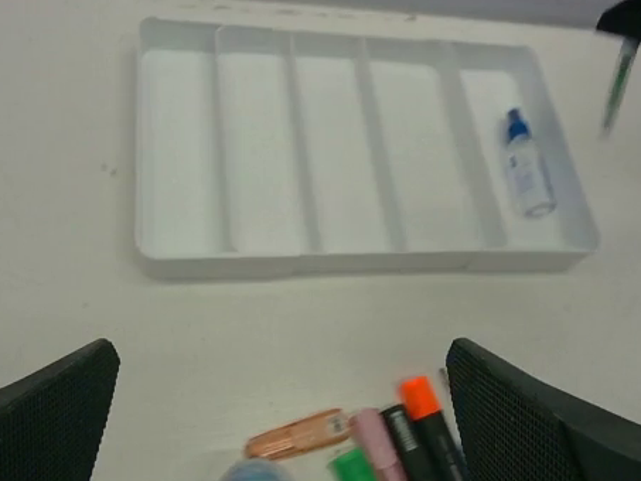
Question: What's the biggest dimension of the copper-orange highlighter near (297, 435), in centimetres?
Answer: approx. 8.8 centimetres

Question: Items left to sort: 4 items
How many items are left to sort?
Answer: There are 4 items left to sort.

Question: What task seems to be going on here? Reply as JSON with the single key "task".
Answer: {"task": "sorting small items into a divided tray"}

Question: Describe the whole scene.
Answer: A white tray divided into long compartments sits on a pale surface, with a small blue-capped bottle in its rightmost compartment and the others empty. Several pen-like items in copper-orange, pink, green and black lie near the bottom of the view. Two dark gripper fingers reach in from the lower left and lower right.

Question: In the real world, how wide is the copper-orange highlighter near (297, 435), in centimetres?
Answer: approx. 2.6 centimetres

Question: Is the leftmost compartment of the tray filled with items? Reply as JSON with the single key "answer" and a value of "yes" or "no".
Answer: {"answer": "no"}

